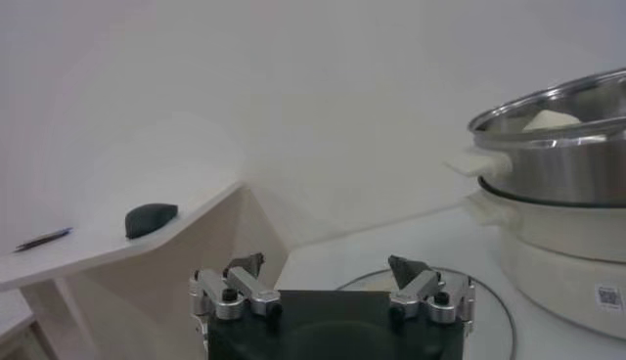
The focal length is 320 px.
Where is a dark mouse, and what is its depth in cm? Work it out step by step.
Position in the image: (149, 216)
Edge pixels: (125, 226), (177, 209)
Span in the image = sqrt((177 - 125)^2 + (226 - 209)^2) = 55 px
Actual span: about 8.8 cm
Distance from the camera = focal length * actual span / span in the image = 320 * 8.8 / 55 = 51.2 cm
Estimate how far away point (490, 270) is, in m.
0.477
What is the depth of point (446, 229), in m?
0.636
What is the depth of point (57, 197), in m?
0.885
